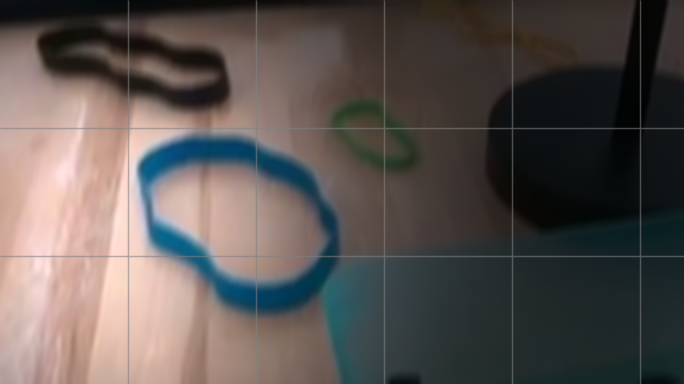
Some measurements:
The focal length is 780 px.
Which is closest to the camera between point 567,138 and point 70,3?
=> point 567,138
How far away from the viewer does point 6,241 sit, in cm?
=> 40.4
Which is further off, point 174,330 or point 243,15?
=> point 243,15
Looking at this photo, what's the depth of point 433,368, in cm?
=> 30.7
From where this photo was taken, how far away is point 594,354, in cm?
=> 31.2
